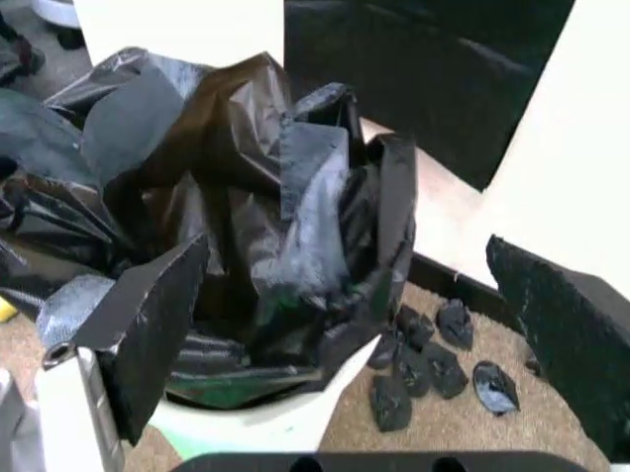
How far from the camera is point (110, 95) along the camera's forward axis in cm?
18.2

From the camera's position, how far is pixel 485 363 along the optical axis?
517mm

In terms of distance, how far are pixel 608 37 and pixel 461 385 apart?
37.2 cm

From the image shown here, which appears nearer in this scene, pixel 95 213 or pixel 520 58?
pixel 95 213

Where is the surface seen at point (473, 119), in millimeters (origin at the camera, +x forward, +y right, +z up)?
(383, 189, 104)

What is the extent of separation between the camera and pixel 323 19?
0.39 meters

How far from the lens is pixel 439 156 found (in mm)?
424

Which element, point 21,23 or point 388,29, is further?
point 21,23

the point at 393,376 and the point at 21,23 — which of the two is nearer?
the point at 393,376

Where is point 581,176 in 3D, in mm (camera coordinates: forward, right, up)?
(401, 334, 56)

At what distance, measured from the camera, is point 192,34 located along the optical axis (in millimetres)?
524

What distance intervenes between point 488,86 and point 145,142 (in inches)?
13.83

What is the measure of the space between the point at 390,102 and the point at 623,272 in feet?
1.19

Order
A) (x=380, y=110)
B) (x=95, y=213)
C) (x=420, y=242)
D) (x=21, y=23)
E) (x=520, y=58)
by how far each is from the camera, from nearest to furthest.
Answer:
(x=95, y=213)
(x=520, y=58)
(x=380, y=110)
(x=420, y=242)
(x=21, y=23)

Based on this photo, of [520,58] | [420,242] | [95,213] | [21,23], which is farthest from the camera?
[21,23]

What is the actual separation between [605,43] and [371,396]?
415 millimetres

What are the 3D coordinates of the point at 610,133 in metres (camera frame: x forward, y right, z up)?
(0.368, 0.338, 0.088)

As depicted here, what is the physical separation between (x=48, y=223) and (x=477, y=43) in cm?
39.6

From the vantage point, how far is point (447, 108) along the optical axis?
390 mm

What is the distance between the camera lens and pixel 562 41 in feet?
1.14

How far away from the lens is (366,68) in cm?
40.7

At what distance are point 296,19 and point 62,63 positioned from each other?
2.899ft

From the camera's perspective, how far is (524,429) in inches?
18.51
